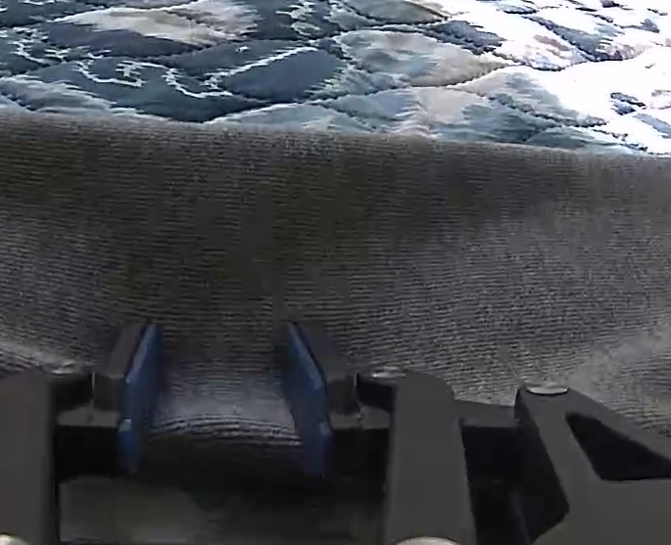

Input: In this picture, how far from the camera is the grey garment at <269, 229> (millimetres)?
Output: 167 mm
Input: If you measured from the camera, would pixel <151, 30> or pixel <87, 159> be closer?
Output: Pixel <87, 159>
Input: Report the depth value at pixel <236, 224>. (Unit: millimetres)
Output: 165 mm
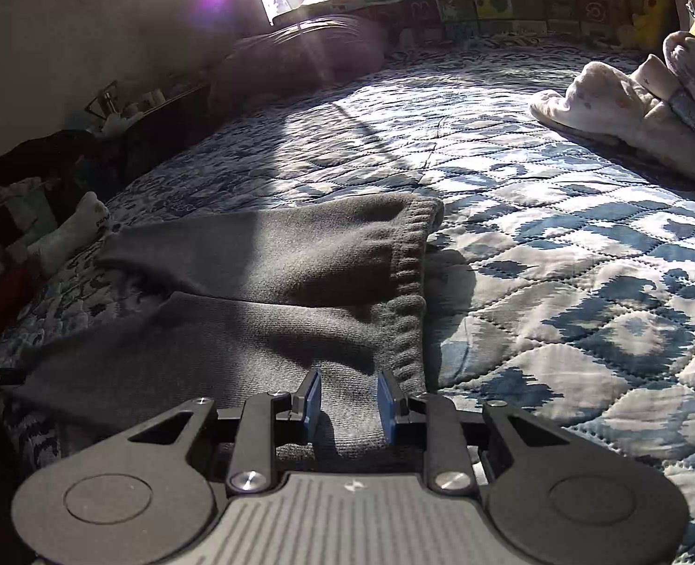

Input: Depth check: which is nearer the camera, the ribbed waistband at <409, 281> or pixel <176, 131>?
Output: The ribbed waistband at <409, 281>
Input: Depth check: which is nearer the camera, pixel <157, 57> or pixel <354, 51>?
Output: Pixel <354, 51>
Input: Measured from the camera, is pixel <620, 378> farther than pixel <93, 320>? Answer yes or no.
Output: No
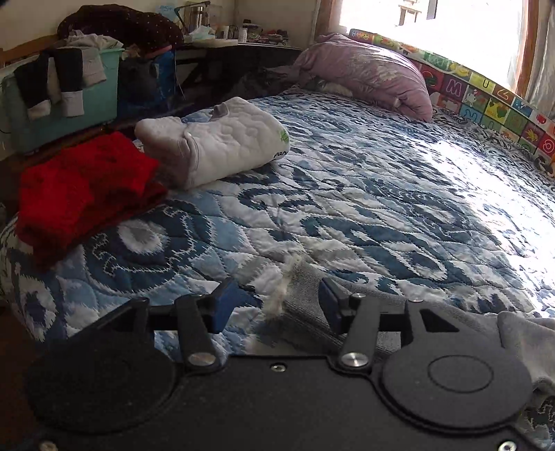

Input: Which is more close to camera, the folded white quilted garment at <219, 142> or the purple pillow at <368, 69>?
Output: The folded white quilted garment
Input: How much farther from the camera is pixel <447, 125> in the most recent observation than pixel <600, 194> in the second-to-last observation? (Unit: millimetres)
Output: 958 mm
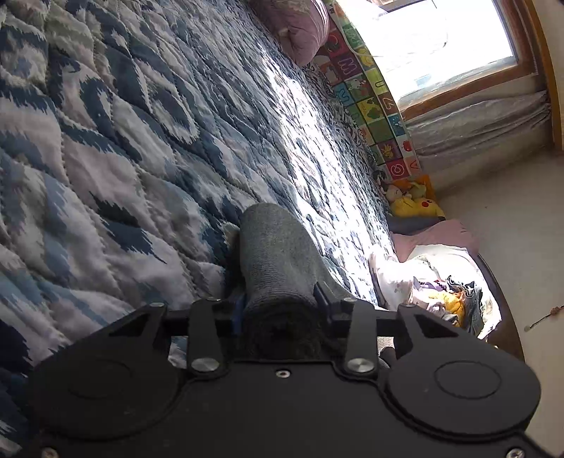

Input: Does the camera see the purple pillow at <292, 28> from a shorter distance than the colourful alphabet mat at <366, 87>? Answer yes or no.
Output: Yes
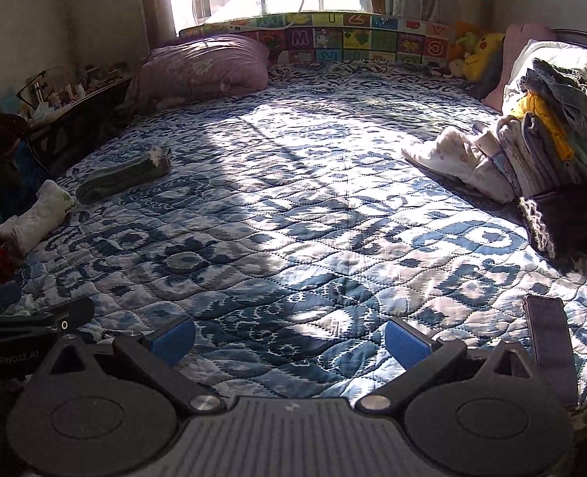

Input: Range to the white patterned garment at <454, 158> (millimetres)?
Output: 495 mm
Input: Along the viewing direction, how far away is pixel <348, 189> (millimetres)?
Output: 525 mm
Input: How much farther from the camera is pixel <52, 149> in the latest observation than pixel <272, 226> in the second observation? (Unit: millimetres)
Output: 764 mm
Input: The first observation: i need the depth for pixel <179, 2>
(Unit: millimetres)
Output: 289 mm
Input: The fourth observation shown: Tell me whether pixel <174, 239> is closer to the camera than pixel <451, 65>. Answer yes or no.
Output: Yes
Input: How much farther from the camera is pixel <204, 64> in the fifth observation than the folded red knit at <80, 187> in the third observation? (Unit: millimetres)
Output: 904 mm
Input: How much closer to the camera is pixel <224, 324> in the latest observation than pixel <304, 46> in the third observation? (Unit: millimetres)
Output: 1236 mm
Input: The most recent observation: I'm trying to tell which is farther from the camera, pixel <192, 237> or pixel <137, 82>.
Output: Pixel <137, 82>
